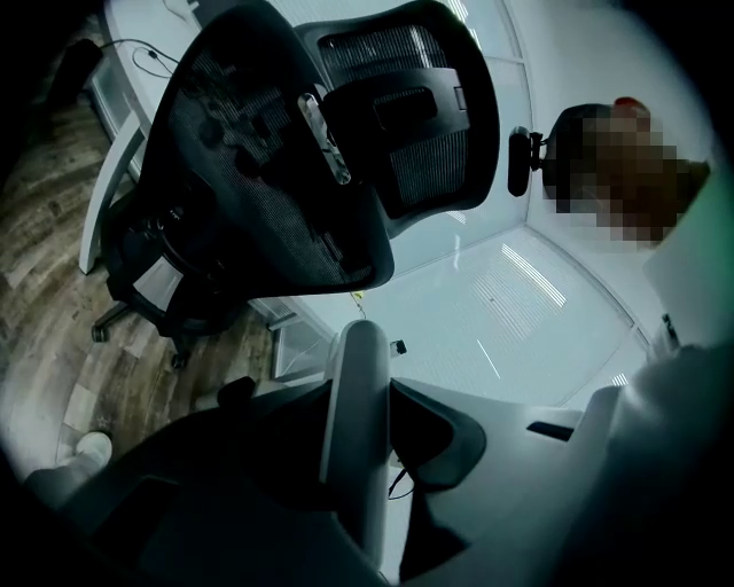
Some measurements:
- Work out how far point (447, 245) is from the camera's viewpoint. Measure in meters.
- Estimated at 1.214 meters.
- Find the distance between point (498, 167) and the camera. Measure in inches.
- 32.5 inches.
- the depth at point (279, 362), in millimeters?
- Looks like 1209 millimeters.
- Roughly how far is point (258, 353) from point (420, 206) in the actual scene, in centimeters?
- approx 134.9 centimeters
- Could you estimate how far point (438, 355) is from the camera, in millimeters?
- That's 870 millimeters.
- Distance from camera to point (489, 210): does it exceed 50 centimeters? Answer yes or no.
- Yes.
